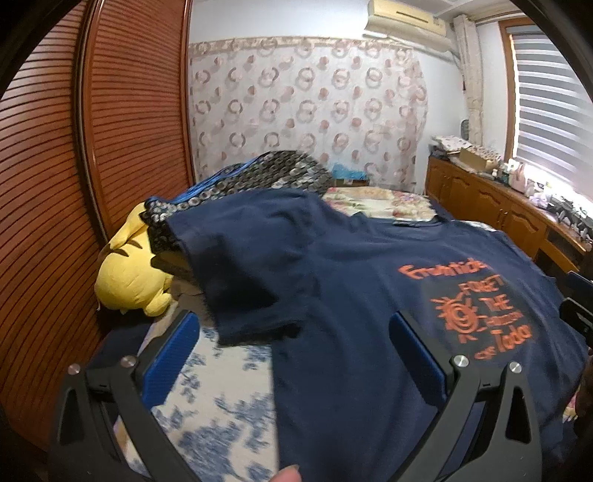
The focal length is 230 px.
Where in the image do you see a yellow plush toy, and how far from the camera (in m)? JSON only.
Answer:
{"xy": [130, 271], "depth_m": 0.462}

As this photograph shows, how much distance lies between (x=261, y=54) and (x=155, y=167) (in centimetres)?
158.2

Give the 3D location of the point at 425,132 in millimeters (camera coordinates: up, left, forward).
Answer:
(1168, -1345, 1843)

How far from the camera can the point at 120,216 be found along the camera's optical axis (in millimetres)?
602

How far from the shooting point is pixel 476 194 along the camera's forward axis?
133.6 centimetres

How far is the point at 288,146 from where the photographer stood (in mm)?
1974

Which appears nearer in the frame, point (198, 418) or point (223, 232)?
point (198, 418)

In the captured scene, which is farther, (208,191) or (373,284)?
(208,191)

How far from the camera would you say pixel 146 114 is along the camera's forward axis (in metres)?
0.662

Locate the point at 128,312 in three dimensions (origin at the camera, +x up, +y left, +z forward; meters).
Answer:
(-0.197, 0.492, 0.519)

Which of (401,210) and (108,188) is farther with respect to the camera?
(401,210)

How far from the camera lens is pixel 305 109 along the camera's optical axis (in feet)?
5.912

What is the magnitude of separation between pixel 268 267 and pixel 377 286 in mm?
142

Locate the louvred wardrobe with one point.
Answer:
[56,185]

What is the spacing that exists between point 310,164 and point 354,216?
0.435 feet

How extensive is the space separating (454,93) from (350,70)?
1.215 metres

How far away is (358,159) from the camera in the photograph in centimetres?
203.0

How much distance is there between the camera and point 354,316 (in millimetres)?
231

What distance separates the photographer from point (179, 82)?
0.849 metres
